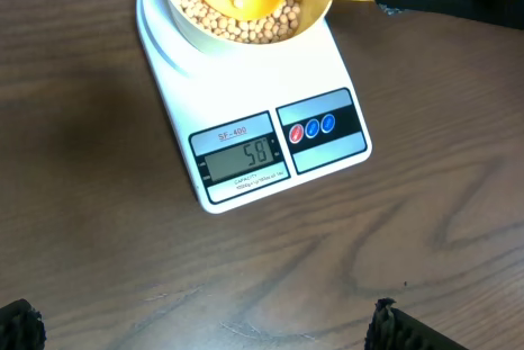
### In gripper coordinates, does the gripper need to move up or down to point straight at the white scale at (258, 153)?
Down.

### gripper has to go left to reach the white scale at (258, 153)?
No.

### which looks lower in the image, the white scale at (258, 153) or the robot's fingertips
The robot's fingertips.

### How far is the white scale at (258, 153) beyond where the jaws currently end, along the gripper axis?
7.8 inches.

